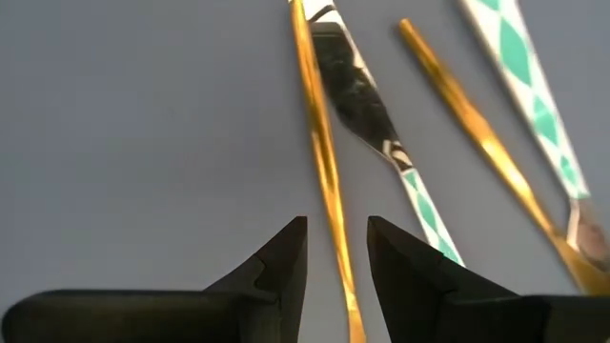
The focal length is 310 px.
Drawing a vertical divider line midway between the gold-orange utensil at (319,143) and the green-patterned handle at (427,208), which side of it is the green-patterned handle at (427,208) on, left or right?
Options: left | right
right
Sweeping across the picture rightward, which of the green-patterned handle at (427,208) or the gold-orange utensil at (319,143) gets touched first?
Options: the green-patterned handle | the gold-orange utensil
the gold-orange utensil
